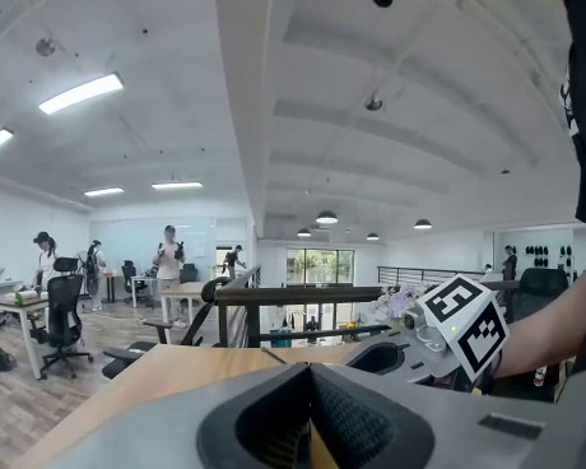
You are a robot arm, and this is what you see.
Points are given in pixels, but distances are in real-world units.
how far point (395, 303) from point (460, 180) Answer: 627.1 cm.
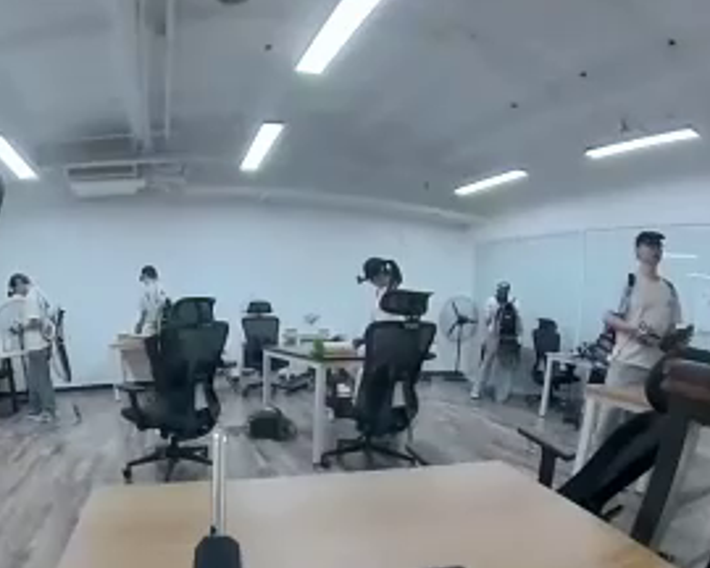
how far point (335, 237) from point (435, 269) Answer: 176.1 cm.
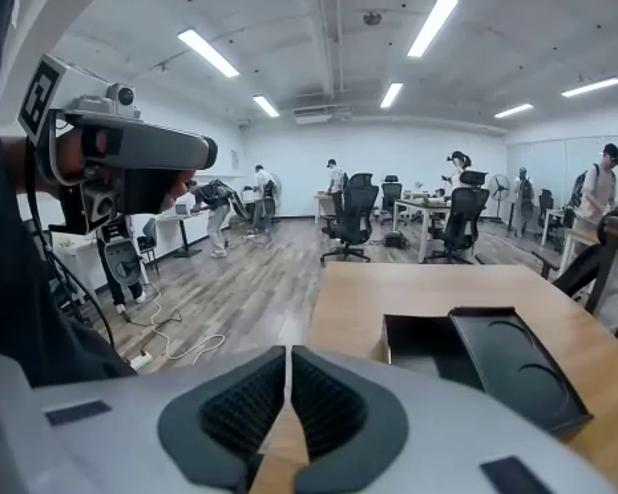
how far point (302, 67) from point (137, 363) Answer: 497.5 cm.
